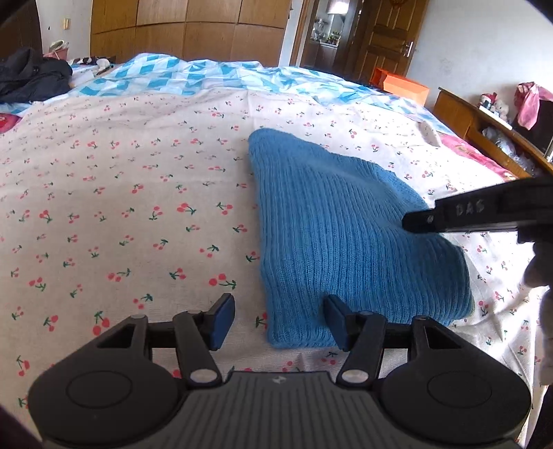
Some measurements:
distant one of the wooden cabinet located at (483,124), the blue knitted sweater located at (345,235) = wooden cabinet
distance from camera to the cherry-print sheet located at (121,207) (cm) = 21.4
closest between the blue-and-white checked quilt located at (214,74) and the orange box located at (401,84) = blue-and-white checked quilt
